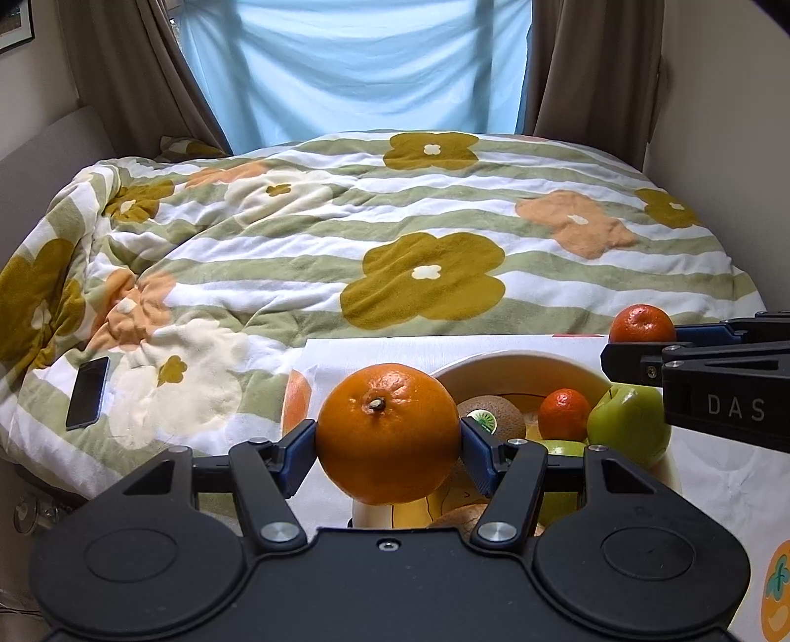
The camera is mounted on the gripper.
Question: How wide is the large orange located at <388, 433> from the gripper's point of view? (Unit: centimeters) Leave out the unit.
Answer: 5.2

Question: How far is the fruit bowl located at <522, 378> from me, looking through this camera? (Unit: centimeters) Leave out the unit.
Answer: 23.0

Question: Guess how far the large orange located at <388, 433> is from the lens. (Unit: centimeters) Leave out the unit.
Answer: 12.1

